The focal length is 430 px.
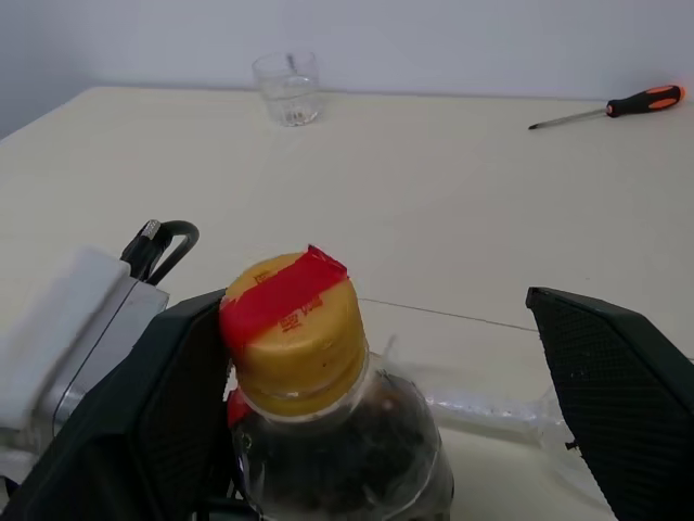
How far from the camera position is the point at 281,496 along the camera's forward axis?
0.317 ft

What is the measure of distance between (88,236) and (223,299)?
44.3 cm

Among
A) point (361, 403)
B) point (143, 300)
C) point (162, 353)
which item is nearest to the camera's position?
point (162, 353)

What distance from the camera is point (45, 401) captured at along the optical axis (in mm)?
93

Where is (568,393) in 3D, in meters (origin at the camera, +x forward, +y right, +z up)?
(0.086, 0.045, -0.026)

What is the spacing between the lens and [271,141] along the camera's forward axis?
1.831 ft

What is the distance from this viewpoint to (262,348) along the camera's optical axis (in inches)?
3.05

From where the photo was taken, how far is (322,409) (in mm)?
87

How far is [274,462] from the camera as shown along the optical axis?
0.095 metres

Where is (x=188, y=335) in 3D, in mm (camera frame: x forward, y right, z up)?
(71, -26, -12)

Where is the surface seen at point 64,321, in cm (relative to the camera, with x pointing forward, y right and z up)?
(10.0, -6.6, -1.4)

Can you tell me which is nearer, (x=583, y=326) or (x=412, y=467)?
(x=583, y=326)

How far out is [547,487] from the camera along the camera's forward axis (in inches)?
8.98

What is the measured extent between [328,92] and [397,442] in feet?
2.058

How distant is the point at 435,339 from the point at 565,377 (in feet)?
0.739

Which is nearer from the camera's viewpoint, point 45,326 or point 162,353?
point 162,353

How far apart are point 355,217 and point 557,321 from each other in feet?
1.110

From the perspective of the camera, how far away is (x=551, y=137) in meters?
0.488

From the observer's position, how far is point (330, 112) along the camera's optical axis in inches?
23.67

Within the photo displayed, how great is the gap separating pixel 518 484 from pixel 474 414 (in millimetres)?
42

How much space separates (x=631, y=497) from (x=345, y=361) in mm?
51

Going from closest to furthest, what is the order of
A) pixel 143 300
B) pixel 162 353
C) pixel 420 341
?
pixel 162 353 < pixel 143 300 < pixel 420 341
